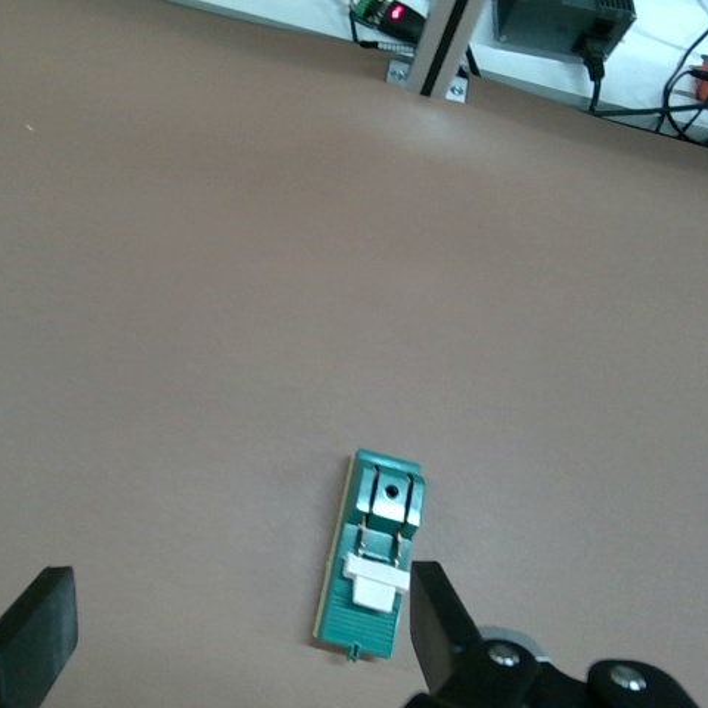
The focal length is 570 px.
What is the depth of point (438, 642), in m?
0.12
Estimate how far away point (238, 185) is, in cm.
47.5
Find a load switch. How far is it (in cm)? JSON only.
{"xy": [373, 550], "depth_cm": 33.9}
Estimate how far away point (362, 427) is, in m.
0.40
